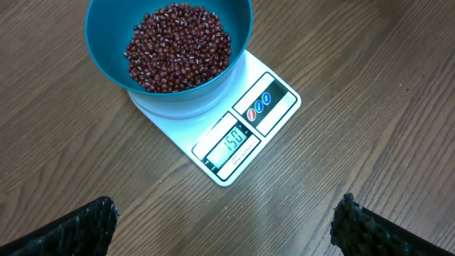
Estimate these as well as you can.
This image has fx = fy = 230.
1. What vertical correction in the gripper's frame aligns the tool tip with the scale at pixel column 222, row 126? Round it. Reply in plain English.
The up/down move of the end effector in its own frame that lines it up with the scale at pixel column 222, row 126 is 5 centimeters down.
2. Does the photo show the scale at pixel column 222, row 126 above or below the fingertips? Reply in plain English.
In the photo, the scale at pixel column 222, row 126 is above the fingertips.
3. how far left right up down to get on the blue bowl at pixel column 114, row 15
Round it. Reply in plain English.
Move 13 centimeters to the left and 7 centimeters up.
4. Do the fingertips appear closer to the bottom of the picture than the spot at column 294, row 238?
No.
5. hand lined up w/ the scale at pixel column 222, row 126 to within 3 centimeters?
No.
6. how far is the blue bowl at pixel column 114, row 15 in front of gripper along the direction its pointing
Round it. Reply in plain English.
Around 23 centimeters to go.
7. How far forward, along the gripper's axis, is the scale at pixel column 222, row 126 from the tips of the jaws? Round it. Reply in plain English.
Roughly 18 centimeters.
